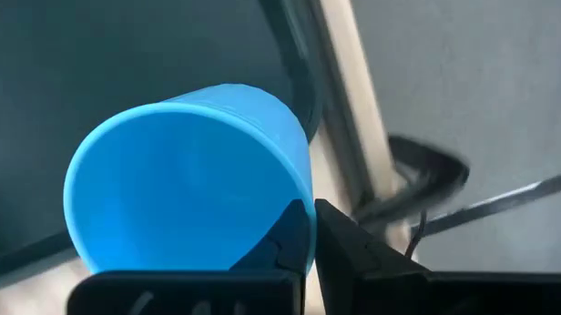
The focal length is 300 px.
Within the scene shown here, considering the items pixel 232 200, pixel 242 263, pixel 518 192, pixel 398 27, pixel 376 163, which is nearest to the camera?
pixel 242 263

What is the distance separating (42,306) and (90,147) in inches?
10.39

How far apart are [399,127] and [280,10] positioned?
0.984 m

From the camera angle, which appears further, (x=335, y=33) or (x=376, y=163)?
(x=376, y=163)

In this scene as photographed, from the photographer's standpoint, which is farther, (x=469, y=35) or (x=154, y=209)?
(x=469, y=35)

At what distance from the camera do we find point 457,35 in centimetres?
104.9

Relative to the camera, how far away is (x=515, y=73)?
1.096m

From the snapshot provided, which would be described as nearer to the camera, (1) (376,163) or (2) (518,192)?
(1) (376,163)

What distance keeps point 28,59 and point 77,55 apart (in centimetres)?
3.5

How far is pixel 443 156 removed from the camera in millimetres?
260

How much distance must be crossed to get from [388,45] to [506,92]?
1.663ft

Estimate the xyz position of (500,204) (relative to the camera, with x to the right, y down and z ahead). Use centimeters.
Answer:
(91.6, 19.6, 121.8)

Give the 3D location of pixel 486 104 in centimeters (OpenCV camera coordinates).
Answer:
(78.2, -20.2, 111.1)

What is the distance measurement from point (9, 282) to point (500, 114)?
55.48 inches

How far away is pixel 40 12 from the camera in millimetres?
212

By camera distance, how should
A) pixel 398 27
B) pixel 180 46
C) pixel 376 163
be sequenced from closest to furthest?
pixel 180 46
pixel 376 163
pixel 398 27

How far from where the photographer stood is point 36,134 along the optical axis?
229 millimetres

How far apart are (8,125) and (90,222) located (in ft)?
0.629

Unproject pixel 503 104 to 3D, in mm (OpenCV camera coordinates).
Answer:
(849, -203, 1117)

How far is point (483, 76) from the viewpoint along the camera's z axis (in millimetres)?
1088

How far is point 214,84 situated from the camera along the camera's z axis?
0.231 m

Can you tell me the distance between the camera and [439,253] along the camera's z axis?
1.260 metres

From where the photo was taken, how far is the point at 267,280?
3.5 centimetres
